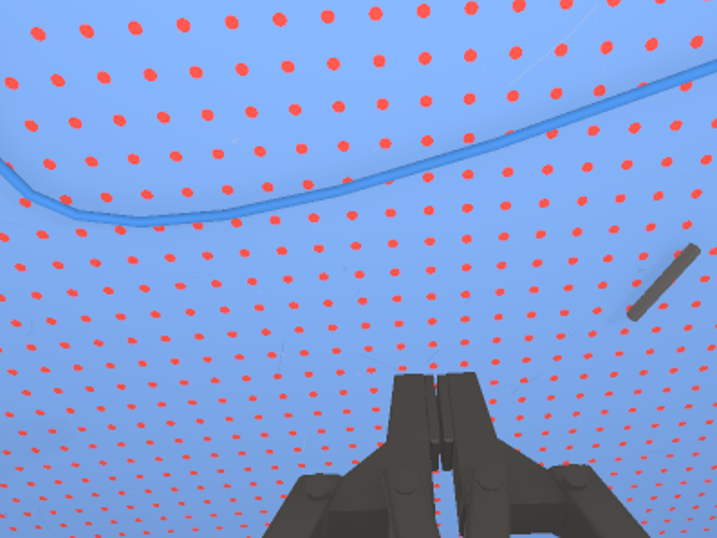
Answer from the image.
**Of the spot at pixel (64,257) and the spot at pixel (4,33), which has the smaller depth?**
the spot at pixel (4,33)

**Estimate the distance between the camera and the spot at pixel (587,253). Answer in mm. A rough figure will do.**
180 mm

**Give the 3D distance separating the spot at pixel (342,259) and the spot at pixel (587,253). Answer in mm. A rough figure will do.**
74 mm

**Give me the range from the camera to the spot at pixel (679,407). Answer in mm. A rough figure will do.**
226 mm

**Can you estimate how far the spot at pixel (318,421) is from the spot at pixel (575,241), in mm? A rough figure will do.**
116 mm

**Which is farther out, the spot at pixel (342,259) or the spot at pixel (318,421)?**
the spot at pixel (318,421)

